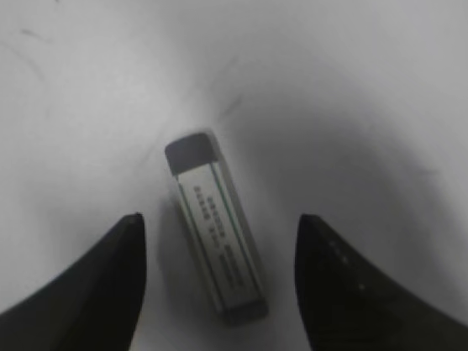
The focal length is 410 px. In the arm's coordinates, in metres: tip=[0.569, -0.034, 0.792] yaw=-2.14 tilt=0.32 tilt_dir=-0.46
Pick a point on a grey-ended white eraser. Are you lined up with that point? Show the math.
Grey-ended white eraser: at (216, 238)
Where the gripper would land: (220, 244)
Error right in the image ≈ -0.001 m
Error up in the image ≈ 0.002 m
Image right, in the arm's axes = (cos(yaw), sin(yaw)) = (cos(-2.14), sin(-2.14)) = (-0.539, -0.842)
Image up, in the arm's axes = (-sin(yaw), cos(yaw)) = (0.842, -0.539)
Move = error right × image right + error up × image up = -0.001 × (-0.539, -0.842) + 0.002 × (0.842, -0.539) = (0.002, 0.000) m
New position = tip + move = (0.569, -0.034) + (0.002, 0.000) = (0.571, -0.034) m
Length of the move = √(0.002² + 0.000²) = 0.002 m
Lined up (within 0.02 m)? 0.002 < 0.02, so yes
